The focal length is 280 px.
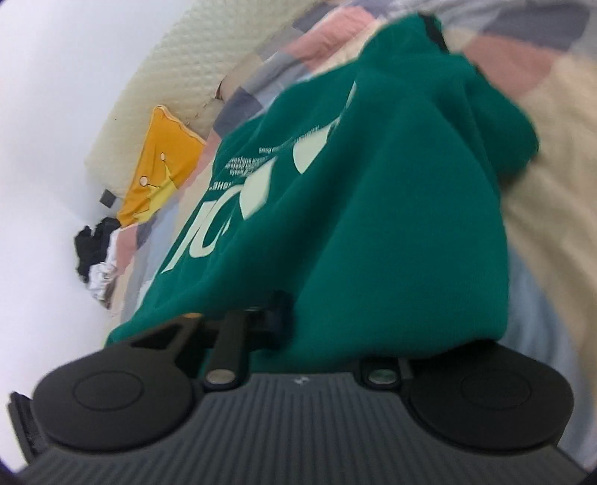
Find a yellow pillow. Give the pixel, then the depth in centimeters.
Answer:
(161, 164), 101.5 centimeters

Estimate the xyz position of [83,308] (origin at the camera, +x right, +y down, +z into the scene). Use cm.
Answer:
(-126.9, 44.7, 118.3)

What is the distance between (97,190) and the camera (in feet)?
4.318

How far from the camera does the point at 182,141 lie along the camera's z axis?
3.241ft

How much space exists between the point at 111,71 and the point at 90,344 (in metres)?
1.428

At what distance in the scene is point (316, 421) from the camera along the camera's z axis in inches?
1.71

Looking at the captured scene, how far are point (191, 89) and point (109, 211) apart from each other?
3.224ft

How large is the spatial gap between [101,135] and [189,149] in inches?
23.22

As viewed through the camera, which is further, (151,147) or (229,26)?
(151,147)

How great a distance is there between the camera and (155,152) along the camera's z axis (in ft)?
3.325

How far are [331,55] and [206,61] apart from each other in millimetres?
595

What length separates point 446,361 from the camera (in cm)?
5.8

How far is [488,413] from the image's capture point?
0.123 feet

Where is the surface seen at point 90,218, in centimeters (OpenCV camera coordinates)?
(-141.1, -8.5, 144.4)

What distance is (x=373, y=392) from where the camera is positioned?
0.166 ft

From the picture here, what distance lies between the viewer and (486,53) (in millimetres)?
261

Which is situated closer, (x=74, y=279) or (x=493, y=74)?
(x=493, y=74)
